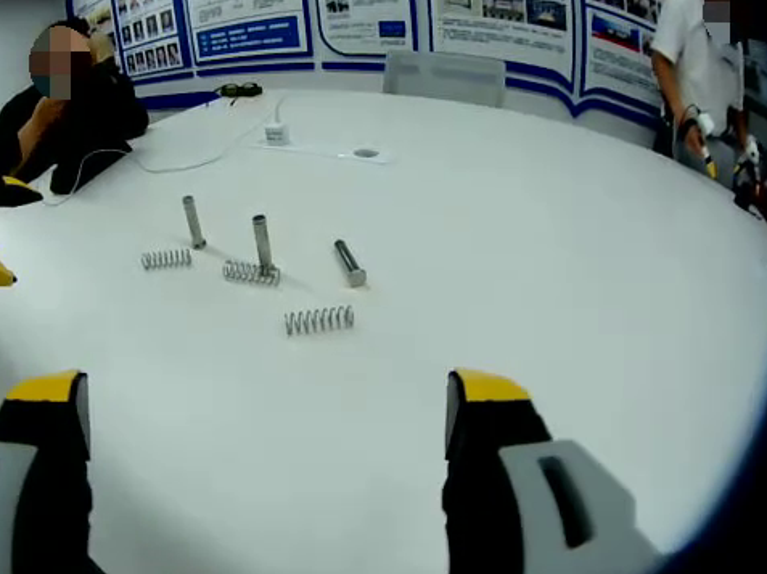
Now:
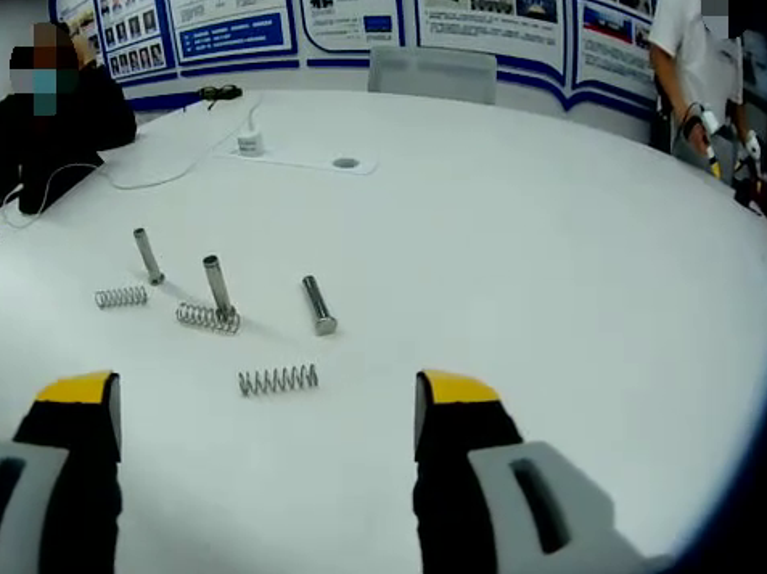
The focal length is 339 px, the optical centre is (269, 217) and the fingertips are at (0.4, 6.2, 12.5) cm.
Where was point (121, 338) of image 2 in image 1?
[166, 296]
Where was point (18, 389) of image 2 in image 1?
[59, 347]
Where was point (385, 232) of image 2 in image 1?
[404, 210]
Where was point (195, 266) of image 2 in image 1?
[239, 229]
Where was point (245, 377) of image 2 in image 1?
[289, 317]
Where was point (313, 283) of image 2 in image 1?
[344, 246]
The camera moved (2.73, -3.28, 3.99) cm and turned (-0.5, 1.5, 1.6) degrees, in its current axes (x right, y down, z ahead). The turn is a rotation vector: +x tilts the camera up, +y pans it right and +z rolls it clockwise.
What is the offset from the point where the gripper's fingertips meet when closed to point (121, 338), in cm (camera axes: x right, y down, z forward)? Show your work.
Same point in image 1: (166, 296)
Lens distortion: too large to triangulate
Depth ≈ 25.6 cm
Right of the camera ≈ -12.6 cm
Down from the camera ≈ 10.3 cm
From the fingertips = (right, down, depth) − fingertips = (-12.6, 10.3, 25.6) − (0.4, 6.2, 12.5) = (-13.0, 4.1, 13.1) cm
Between the fingers? no
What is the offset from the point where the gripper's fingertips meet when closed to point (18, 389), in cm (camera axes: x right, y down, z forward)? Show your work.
Same point in image 1: (59, 347)
Lens distortion: too large to triangulate
Depth ≈ 20.2 cm
Right of the camera ≈ -21.5 cm
Down from the camera ≈ 14.8 cm
From the fingertips = (right, down, depth) − fingertips = (-21.5, 14.8, 20.2) − (0.4, 6.2, 12.5) = (-21.9, 8.6, 7.7) cm
Between the fingers? no
